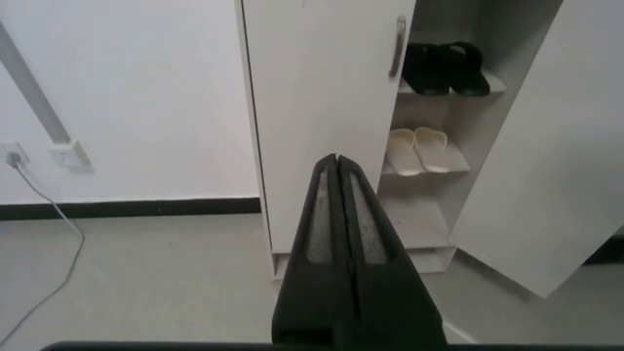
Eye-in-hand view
Please give distance of the floor at (146,273) from the spot at (518,317).
A: 530 millimeters B: 352 millimeters C: 797 millimeters D: 1198 millimeters
Answer: D
Is the separation between the spot at (589,151) and the camera under 300 millimeters?
A: No B: Yes
Answer: A
dist the spot at (129,144) to the spot at (228,332)?
A: 442 millimeters B: 996 millimeters C: 663 millimeters
Answer: C
